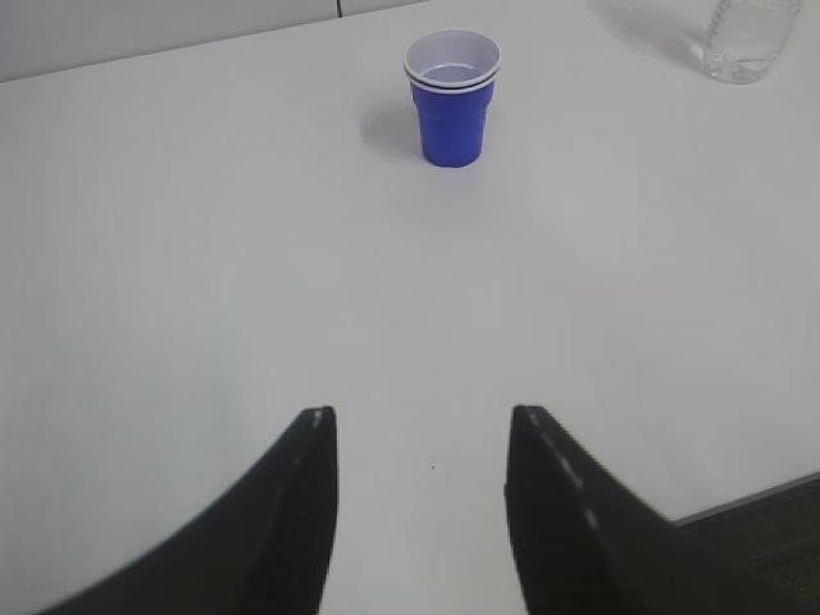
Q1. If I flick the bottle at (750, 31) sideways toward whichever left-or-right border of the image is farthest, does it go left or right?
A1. left

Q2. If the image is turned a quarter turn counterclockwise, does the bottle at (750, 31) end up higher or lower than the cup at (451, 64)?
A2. higher

